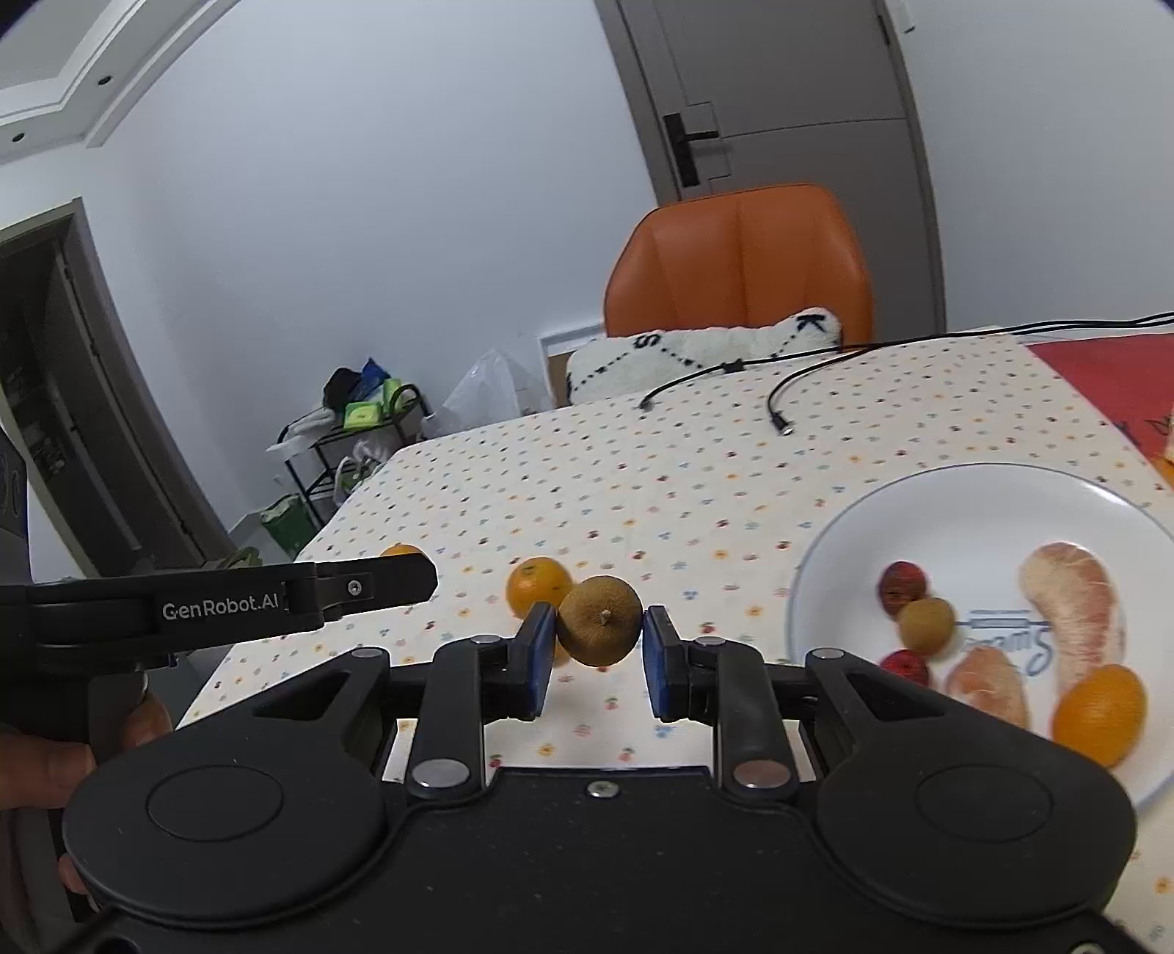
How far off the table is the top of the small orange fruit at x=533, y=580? Roughly 3.2 cm.
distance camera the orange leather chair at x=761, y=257 Roughly 84.5 cm.
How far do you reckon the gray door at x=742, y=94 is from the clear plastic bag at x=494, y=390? Roughly 120.5 cm.
